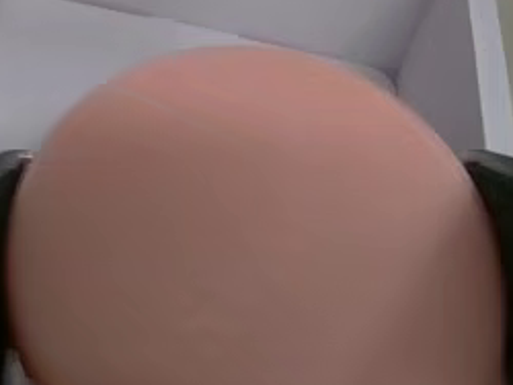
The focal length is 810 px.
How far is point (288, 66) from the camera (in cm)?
9.2
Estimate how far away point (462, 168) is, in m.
0.09
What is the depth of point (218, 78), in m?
0.09
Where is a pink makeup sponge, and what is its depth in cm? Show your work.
Pixel: (257, 275)
Edge pixels: (9, 288), (501, 288)
Span in pixels = 501 − 9 = 492 px
Physical span ≈ 4.9 cm
Depth = focal length × physical span ÷ span in pixels = 810 × 4.9 ÷ 492 = 8.1 cm
